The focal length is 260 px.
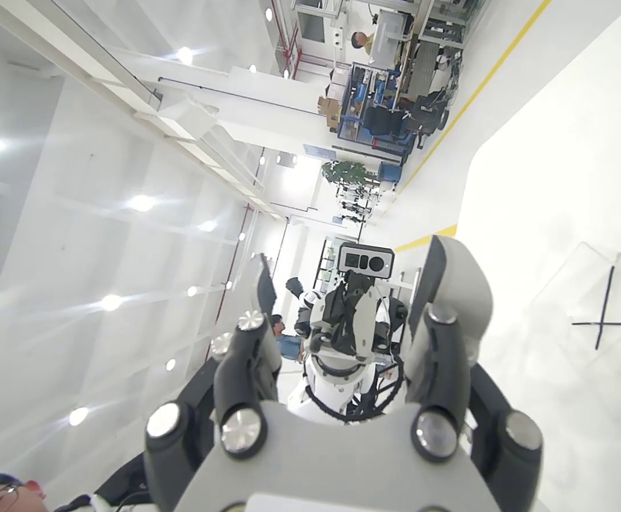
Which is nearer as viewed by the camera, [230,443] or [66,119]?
[230,443]

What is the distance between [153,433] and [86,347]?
6205mm

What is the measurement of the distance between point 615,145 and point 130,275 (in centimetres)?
632.1

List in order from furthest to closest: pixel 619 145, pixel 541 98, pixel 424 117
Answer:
pixel 424 117
pixel 541 98
pixel 619 145

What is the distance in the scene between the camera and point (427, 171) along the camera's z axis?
3531mm

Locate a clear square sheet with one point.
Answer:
(571, 266)

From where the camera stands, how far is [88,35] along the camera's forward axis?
12.602 ft

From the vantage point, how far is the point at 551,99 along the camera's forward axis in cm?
36.8

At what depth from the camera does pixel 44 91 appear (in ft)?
13.32

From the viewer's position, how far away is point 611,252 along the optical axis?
0.22 m

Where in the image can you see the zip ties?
[601,323]

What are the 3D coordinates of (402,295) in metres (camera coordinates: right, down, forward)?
(1.235, 0.519, 3.237)

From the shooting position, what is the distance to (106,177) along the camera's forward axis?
487.6cm

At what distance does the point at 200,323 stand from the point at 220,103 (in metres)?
5.32

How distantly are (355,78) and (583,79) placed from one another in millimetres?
5318

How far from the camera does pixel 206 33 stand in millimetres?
5258

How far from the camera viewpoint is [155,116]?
515.2 centimetres

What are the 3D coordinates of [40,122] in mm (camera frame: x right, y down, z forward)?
(-3741, -1891, 4056)
